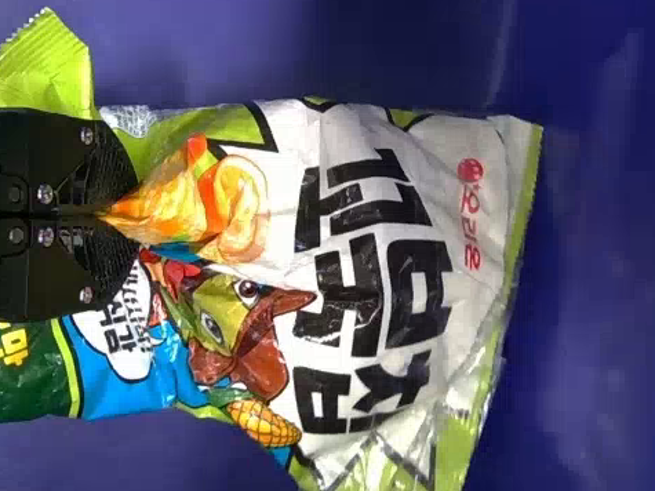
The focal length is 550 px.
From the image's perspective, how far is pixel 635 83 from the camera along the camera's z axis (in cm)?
18.7

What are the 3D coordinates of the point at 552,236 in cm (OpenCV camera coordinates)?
(8.9, -0.4, 21.5)

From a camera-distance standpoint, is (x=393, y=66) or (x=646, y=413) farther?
(x=393, y=66)

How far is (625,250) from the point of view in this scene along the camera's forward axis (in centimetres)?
18.2

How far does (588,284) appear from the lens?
0.195 metres

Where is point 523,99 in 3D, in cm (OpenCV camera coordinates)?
(8.9, -6.7, 24.5)

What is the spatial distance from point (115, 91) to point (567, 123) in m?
0.183

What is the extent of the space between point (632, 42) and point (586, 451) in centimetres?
14.4

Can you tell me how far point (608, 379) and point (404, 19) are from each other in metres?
0.170

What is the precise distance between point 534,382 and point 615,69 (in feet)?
0.400

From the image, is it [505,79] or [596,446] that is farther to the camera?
[505,79]

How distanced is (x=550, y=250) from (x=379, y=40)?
0.117 m

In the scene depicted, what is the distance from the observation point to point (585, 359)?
192 millimetres

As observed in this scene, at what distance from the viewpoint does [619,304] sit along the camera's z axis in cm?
18.1

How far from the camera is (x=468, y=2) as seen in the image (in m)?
0.253

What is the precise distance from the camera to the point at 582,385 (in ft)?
0.630

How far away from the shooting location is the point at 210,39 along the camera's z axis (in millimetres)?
223

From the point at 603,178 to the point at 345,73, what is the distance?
11.3 centimetres

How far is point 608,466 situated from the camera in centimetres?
17.8

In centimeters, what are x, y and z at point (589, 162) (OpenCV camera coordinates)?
(9.8, -3.1, 20.2)
